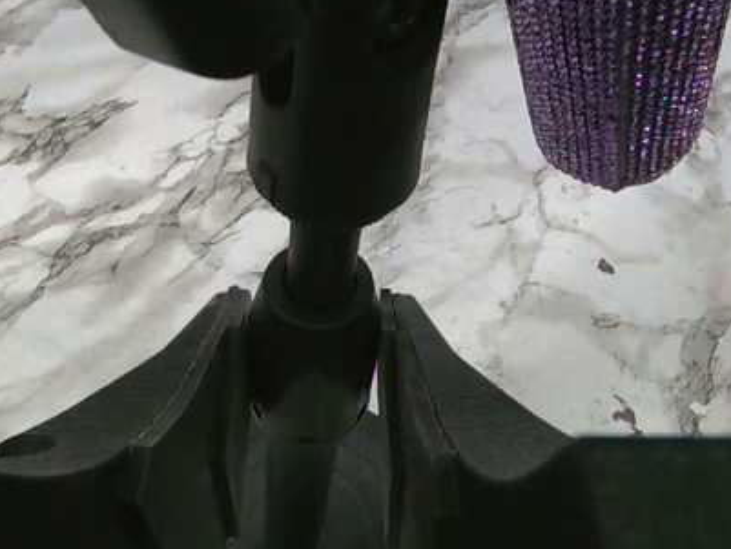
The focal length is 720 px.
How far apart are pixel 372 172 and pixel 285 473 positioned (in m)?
0.09

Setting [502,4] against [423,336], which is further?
[502,4]

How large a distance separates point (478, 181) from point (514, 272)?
61 mm

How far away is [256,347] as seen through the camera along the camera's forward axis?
0.13 m

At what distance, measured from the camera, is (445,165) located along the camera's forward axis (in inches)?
14.77

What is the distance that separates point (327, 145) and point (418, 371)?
0.03 m

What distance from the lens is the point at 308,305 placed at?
0.402ft

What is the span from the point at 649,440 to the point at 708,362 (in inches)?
12.37

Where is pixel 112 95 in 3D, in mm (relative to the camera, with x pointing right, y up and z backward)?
(-137, 96, -376)

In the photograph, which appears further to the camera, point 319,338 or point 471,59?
point 471,59

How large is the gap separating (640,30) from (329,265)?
6.2 cm

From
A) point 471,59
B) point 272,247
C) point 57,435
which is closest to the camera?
point 57,435

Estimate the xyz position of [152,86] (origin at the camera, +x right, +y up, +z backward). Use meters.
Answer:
(-0.118, 0.104, -0.385)

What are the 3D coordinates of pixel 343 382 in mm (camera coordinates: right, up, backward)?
(-4, -20, -134)

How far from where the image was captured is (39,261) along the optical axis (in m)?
0.30

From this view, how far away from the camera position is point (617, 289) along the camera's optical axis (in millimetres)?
337

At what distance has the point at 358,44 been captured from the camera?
0.265 ft

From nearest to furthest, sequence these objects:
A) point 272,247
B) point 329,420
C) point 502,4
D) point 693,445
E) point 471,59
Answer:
1. point 693,445
2. point 329,420
3. point 272,247
4. point 471,59
5. point 502,4

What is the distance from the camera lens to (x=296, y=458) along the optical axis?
0.15 m

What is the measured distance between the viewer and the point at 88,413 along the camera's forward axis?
0.09 metres

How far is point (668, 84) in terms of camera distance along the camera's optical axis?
0.407 feet

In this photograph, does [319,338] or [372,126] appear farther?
[319,338]

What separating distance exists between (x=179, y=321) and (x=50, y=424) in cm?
21.5
